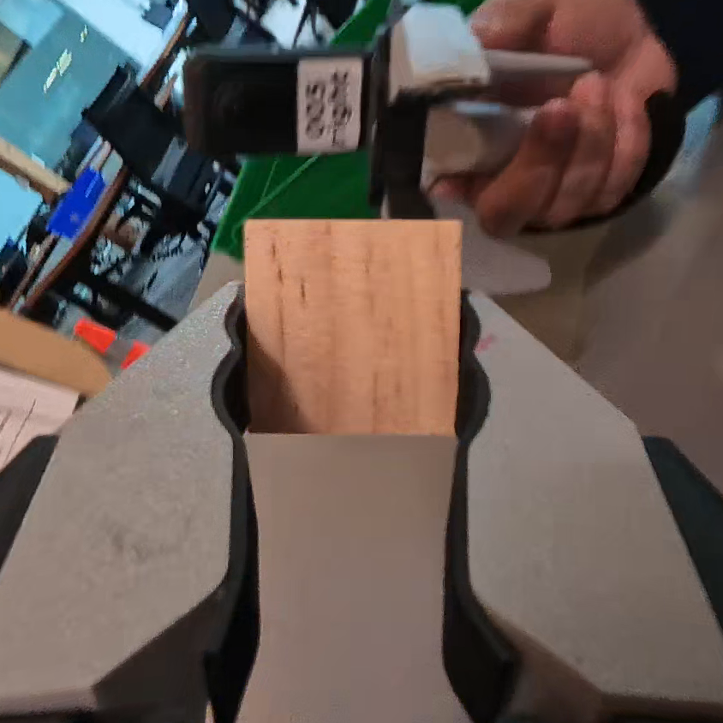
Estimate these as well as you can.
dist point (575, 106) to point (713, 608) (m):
0.232
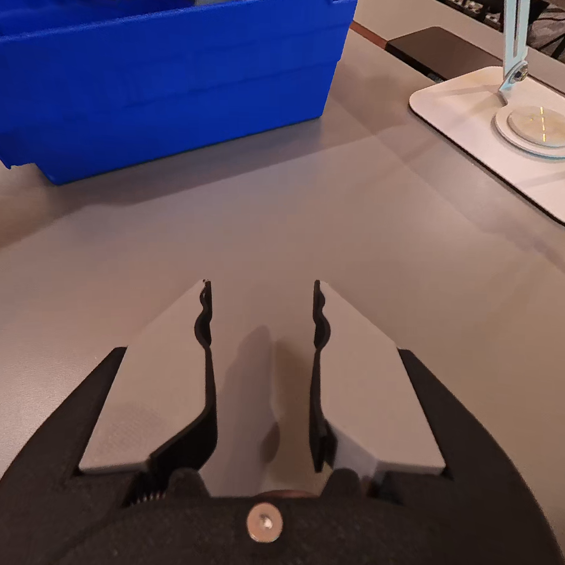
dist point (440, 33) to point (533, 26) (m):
2.746
